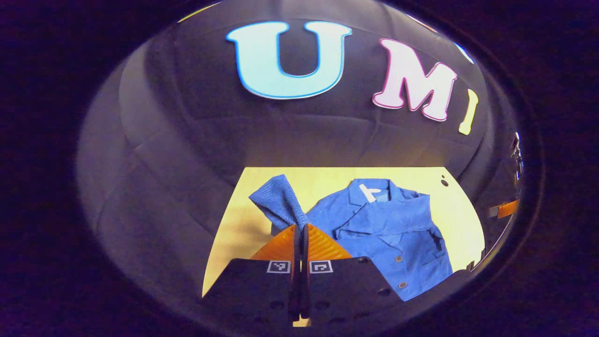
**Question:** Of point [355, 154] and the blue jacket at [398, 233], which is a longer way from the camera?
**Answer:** Point [355, 154] is the farther one.

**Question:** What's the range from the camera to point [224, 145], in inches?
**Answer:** I'd say 19 inches.

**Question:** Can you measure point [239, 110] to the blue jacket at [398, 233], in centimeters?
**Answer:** approx 64 centimeters

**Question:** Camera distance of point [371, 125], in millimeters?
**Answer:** It's about 425 millimeters away.

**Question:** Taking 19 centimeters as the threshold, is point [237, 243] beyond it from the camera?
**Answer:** yep

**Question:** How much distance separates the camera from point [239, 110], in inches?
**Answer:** 15 inches or so.

